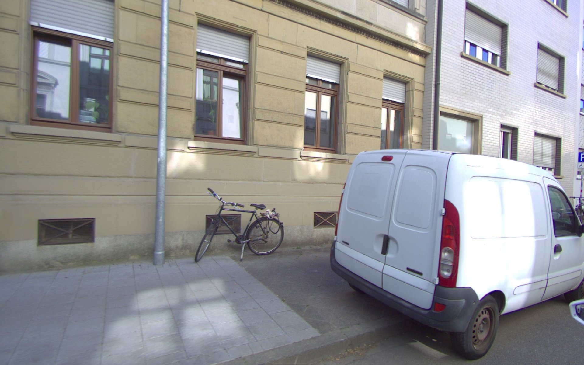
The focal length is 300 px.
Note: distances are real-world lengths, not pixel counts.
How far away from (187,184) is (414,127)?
6.03 meters

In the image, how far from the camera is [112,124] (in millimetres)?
4584

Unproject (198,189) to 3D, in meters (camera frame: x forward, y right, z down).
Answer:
(5.22, -1.67, 0.09)

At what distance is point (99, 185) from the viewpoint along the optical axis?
449 centimetres

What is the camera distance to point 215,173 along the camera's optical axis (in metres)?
5.38

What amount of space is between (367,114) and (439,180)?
4.87 m

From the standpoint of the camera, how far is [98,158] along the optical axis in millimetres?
4466

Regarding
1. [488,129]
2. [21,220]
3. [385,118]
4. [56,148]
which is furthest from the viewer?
[488,129]

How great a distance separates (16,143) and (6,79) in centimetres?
80

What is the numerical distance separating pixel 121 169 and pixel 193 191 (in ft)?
3.74

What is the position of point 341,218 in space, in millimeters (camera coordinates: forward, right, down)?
(3462, 544, 375)

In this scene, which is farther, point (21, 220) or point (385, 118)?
point (385, 118)

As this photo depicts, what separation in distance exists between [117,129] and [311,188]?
3.69 meters

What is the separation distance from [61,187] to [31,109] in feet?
3.89

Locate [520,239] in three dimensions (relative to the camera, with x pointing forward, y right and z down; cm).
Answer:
(282, 214, 50)

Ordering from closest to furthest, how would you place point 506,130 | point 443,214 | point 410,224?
1. point 443,214
2. point 410,224
3. point 506,130

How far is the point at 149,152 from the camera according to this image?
4.82 metres

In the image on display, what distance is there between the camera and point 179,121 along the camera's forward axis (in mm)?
4979

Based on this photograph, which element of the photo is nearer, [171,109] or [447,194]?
[447,194]

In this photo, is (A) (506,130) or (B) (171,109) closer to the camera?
(B) (171,109)

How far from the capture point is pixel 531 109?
10882mm

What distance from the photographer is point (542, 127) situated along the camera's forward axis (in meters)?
11.4

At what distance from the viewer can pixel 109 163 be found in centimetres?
457
